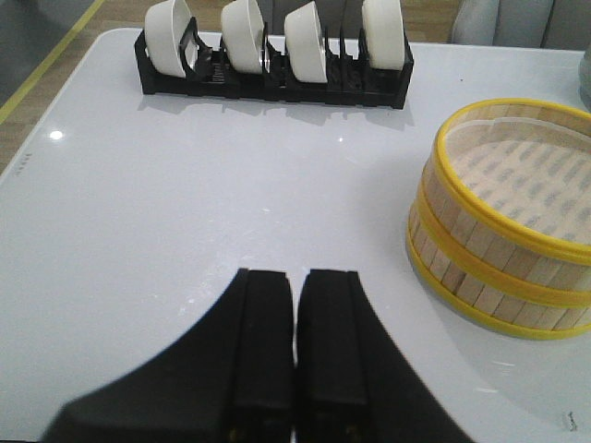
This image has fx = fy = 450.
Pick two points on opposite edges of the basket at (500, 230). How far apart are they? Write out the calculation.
Real span: about 24.0 cm
Edge pixels: (499, 100), (499, 330)
Span in pixels = 330 - 100 = 230 px
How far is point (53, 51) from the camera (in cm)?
237.1
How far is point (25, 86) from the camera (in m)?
2.140
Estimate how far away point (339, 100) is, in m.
0.692
